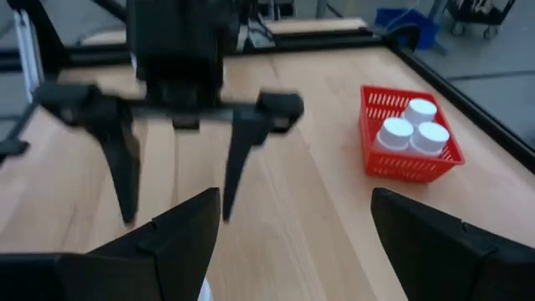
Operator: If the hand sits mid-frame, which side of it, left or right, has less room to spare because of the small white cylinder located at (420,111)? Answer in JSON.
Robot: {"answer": "right"}
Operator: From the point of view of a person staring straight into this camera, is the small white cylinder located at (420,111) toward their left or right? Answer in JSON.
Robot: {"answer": "left"}
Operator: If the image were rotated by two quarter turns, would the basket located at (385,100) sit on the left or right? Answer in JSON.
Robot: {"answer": "left"}
